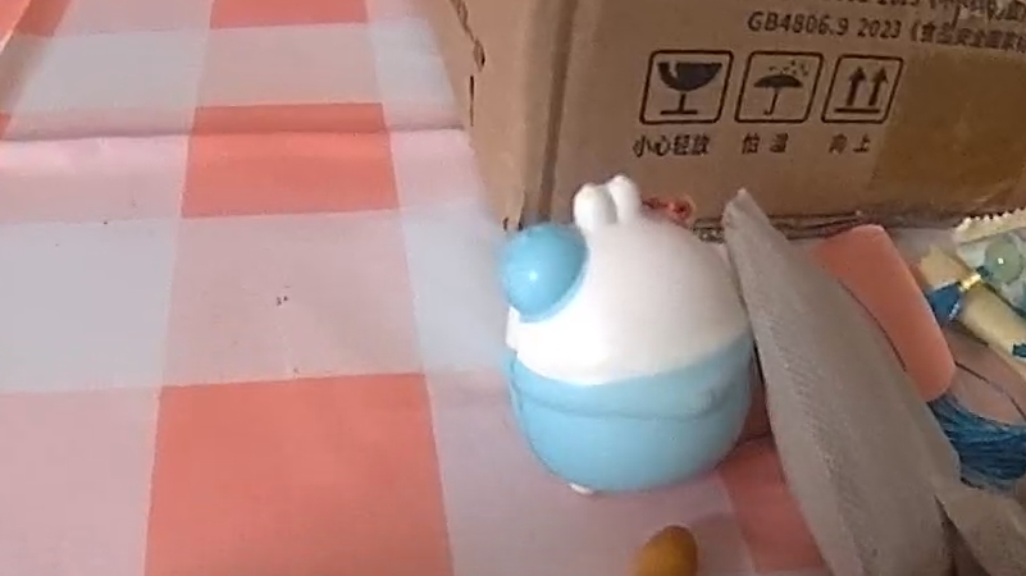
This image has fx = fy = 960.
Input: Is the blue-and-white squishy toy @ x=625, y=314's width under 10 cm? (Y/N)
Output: Y
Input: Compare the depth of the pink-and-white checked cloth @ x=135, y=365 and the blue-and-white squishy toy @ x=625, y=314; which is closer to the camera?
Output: That's the blue-and-white squishy toy.
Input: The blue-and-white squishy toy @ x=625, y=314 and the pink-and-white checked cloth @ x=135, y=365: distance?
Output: Roughly 10.4 cm.
